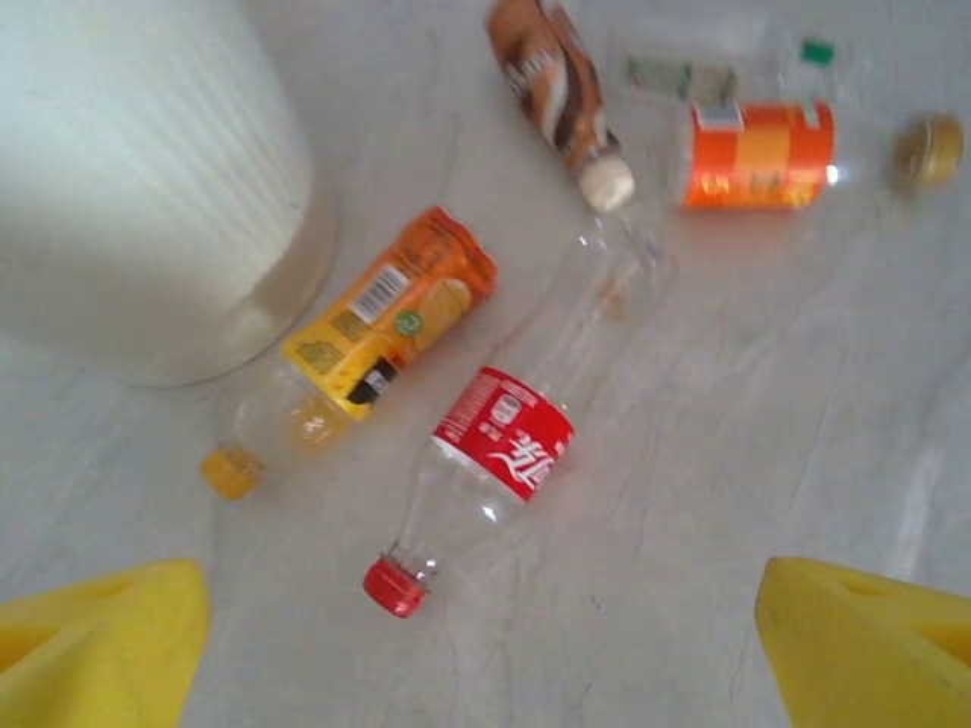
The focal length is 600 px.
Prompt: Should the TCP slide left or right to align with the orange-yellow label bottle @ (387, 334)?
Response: Going by the photo, left.

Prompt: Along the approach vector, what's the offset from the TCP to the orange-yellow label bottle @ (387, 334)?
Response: The orange-yellow label bottle @ (387, 334): 0.235 metres.

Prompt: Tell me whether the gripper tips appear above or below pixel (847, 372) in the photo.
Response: The gripper tips appear below pixel (847, 372) in the photo.

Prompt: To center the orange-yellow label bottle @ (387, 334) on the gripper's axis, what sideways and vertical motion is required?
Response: It's 0.049 metres to the left and 0.056 metres down.

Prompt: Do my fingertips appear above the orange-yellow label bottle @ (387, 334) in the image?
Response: No.

